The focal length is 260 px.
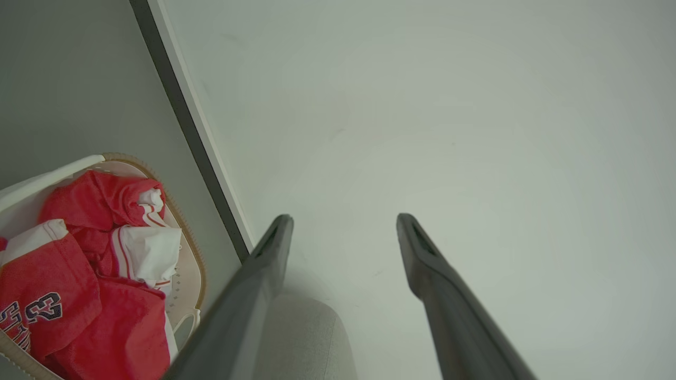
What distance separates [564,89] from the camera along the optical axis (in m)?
0.46

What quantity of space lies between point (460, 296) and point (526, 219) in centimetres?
68.2

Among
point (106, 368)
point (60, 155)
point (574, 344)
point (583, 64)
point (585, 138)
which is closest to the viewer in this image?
point (106, 368)

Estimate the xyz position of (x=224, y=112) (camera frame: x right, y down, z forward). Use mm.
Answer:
(-261, -203, 584)

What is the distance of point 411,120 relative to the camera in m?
0.53

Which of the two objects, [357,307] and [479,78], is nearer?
[479,78]

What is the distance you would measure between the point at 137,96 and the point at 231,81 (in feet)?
0.62

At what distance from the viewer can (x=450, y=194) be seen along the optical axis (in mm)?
606

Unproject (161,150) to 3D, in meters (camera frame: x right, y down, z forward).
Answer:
(-0.390, -0.112, 0.558)

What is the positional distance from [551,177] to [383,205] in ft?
1.21

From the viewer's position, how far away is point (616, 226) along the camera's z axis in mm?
569

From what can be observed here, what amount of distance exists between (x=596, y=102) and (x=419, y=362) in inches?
39.13

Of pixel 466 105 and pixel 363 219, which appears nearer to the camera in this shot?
pixel 466 105

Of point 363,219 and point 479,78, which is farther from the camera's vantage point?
point 363,219

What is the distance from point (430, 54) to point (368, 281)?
62.2cm

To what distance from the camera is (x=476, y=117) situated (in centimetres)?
50.9

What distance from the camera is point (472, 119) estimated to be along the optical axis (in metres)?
0.51

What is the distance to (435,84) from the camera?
49.0 centimetres

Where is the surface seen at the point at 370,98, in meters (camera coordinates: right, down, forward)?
(0.065, -0.208, 0.522)

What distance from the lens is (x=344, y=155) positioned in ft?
1.95

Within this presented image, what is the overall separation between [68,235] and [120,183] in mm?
88

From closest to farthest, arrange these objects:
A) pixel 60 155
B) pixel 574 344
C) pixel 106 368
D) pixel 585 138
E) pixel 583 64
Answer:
pixel 106 368
pixel 60 155
pixel 583 64
pixel 585 138
pixel 574 344

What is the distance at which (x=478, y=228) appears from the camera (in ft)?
2.10
